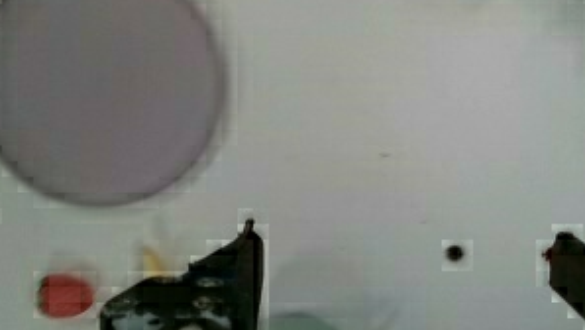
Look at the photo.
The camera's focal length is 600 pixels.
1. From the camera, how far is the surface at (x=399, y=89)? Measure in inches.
19.9 inches.
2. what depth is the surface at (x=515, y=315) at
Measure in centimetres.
51.6 centimetres.
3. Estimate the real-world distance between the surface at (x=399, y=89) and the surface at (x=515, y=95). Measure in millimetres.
97 millimetres.
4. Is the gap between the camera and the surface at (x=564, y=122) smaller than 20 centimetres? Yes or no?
No.
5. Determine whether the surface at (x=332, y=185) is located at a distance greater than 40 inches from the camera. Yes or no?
No.
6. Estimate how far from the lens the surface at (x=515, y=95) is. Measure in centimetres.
50.7 centimetres.
